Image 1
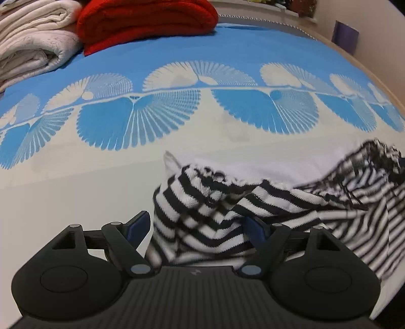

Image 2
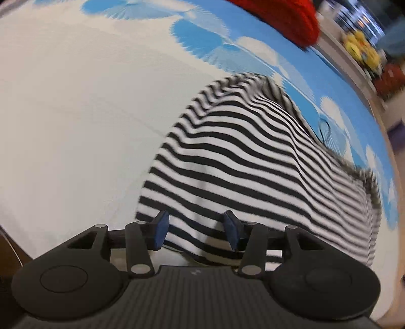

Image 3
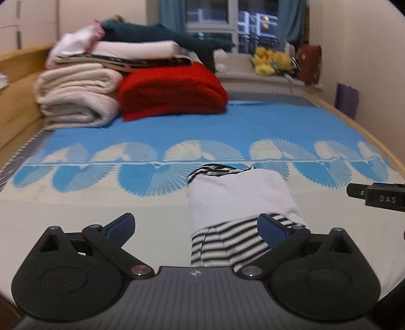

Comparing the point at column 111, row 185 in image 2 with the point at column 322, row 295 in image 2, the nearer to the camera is the point at column 322, row 295 in image 2.
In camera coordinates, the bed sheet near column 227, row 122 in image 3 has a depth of 896 millimetres.
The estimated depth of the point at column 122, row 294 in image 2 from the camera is 46 millimetres.
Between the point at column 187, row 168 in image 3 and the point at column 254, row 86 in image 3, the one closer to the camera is the point at column 187, row 168 in image 3.
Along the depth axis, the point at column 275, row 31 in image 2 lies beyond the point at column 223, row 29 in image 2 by 194 millimetres.
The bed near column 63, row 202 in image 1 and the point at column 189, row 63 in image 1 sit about 459 millimetres from each other.
